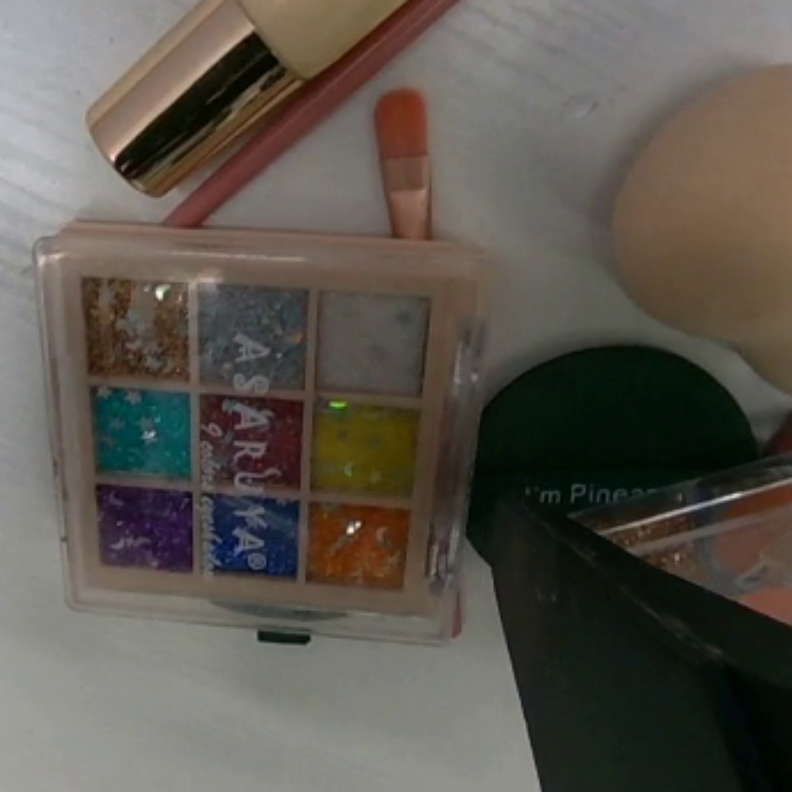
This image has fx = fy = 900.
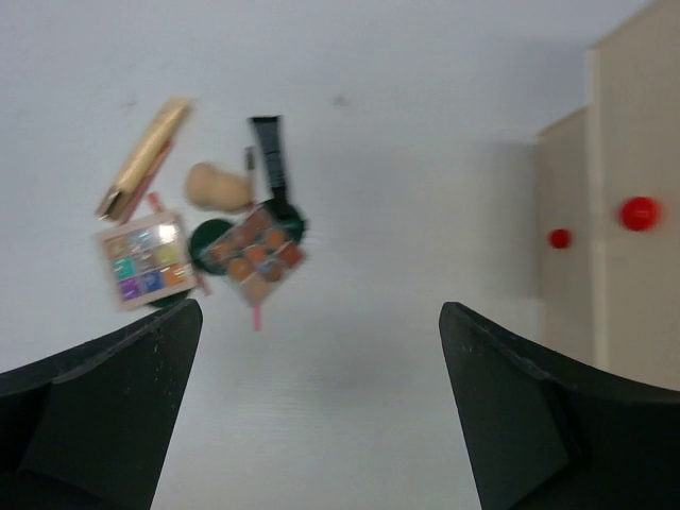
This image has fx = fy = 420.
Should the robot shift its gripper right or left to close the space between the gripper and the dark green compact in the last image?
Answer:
Left
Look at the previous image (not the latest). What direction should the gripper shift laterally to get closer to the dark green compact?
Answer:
Right
